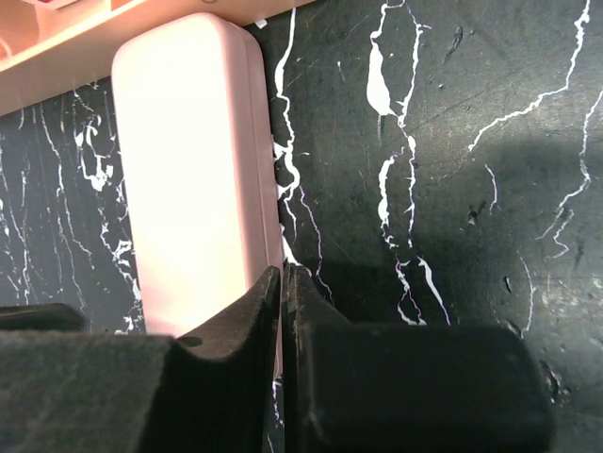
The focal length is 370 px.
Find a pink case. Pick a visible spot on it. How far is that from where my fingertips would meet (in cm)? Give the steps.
Where the fingertips would meet: at (281, 271), depth ≈ 14.9 cm
Pink case: at (191, 103), depth ≈ 14.6 cm
Ahead = object depth − fingertip depth = 14.6 − 14.9 = -0.3 cm
Right of the fingertips ≈ -3.6 cm
Down from the fingertips ≈ -6.7 cm
Straight-line distance = √(ahead² + right² + down²) = √((-0.3)² + (-3.6)² + (-6.7)²) = 7.6 cm
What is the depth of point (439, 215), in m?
0.137
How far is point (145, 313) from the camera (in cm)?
18.1
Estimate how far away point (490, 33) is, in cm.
12.1
